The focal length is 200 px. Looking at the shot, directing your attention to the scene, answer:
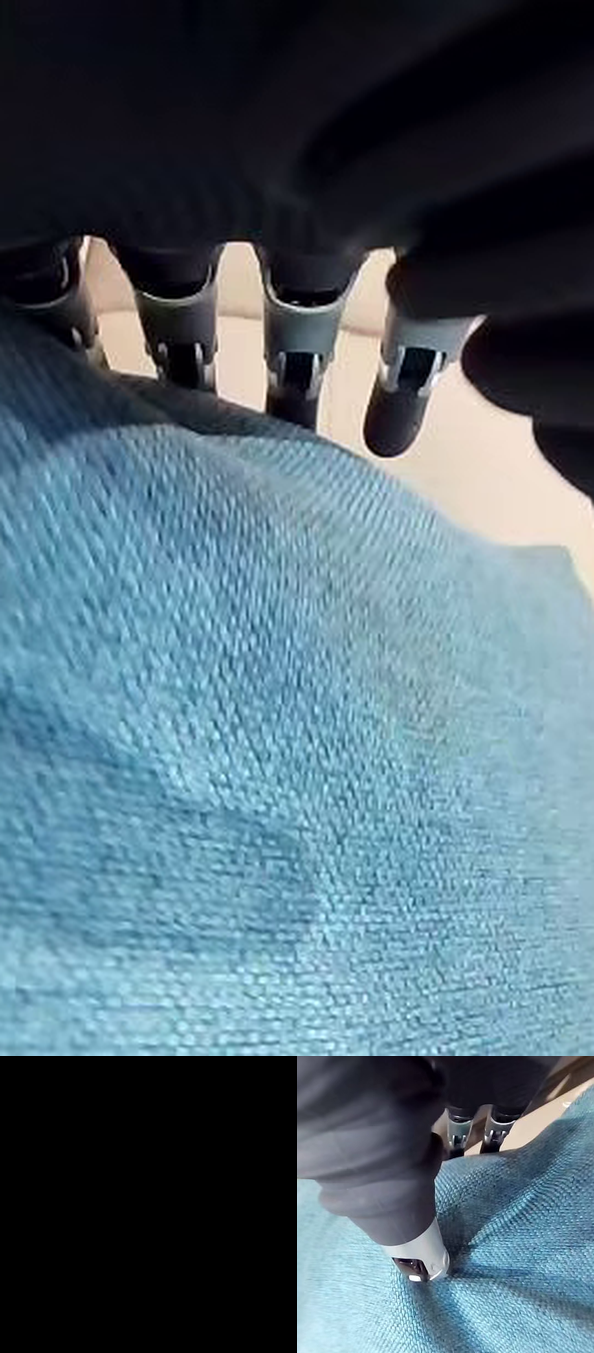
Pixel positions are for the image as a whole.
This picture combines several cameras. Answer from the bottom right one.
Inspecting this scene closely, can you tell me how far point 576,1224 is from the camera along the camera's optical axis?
3.31 inches

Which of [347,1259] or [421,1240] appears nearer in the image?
[421,1240]

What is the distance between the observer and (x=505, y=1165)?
10.0 cm

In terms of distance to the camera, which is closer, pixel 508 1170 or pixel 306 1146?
pixel 306 1146

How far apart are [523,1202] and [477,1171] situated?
0.086ft

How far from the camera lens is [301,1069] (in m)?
0.029

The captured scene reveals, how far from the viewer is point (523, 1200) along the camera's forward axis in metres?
0.091

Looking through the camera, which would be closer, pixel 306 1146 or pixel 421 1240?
pixel 306 1146

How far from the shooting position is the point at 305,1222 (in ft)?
0.450

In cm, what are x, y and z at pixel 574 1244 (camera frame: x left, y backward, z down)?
(-5.0, -8.4, 1.6)

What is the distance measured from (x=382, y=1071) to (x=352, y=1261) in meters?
0.095

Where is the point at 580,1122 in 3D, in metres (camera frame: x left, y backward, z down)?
(-0.060, -0.097, -0.037)

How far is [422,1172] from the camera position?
5.0 cm

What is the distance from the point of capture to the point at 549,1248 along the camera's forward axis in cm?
8.6

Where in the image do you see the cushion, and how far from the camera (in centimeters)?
(537, 1259), 8.7 centimeters

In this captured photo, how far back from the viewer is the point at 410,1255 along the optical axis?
7.1cm

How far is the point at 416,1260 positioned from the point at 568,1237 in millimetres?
61

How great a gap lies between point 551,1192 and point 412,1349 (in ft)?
0.279
